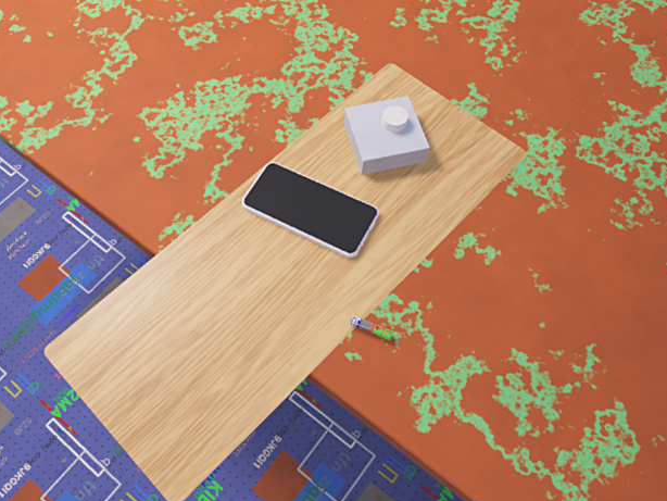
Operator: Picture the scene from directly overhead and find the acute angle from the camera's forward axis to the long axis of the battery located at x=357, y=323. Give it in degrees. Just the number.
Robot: 72
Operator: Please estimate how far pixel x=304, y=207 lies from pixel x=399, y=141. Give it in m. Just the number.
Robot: 0.137
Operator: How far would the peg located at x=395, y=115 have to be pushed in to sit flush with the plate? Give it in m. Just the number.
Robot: 0.013
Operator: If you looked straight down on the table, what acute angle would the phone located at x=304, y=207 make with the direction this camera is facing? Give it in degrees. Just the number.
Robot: 67
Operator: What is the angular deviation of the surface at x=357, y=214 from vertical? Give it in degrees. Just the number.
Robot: 90
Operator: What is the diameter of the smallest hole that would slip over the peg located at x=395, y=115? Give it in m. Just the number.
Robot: 0.030
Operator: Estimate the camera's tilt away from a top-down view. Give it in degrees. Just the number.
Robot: 28
